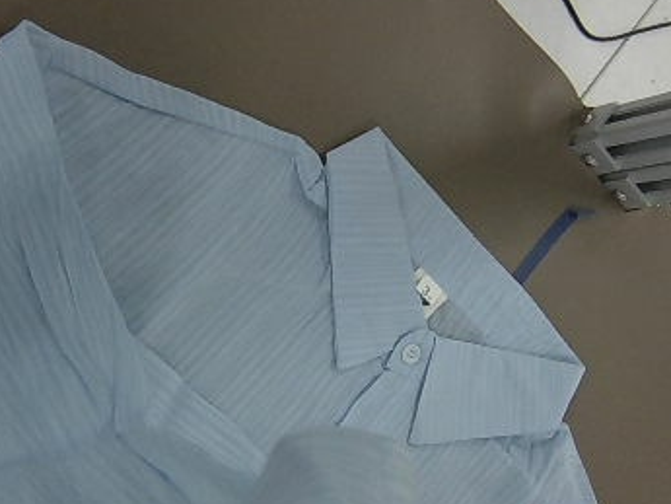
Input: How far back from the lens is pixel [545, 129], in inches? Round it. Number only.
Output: 23
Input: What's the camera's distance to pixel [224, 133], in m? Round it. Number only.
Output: 0.48
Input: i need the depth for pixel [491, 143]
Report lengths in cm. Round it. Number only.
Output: 56
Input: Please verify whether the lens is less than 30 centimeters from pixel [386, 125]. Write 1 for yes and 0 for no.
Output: 0
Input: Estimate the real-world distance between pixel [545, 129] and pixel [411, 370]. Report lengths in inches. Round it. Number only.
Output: 7
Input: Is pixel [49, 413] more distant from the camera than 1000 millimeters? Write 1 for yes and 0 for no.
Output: 0
